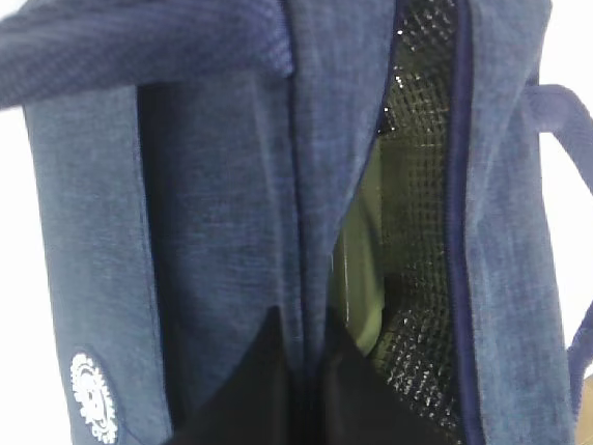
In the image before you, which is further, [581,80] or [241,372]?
[581,80]

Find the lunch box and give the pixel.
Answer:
(360, 259)

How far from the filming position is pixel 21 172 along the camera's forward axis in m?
0.24

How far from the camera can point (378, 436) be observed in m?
0.07

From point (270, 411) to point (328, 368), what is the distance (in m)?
0.02

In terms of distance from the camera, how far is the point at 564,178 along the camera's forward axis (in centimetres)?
43.3

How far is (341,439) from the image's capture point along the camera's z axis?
0.227 ft

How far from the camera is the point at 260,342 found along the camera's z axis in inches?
3.86

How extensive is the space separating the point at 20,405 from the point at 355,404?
0.23 m

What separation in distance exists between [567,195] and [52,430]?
0.41 metres

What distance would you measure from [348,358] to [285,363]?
1.1 cm

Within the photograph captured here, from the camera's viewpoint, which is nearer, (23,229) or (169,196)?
(169,196)

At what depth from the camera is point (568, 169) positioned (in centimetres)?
43.4

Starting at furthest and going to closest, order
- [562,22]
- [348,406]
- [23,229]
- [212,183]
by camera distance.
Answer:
[562,22] → [23,229] → [212,183] → [348,406]

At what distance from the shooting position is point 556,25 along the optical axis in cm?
40.8

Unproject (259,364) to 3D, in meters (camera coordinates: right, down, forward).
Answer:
(-0.006, 0.025, 0.090)

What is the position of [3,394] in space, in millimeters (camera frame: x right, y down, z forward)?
(-140, 82, 246)

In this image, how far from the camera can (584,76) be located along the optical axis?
435 mm
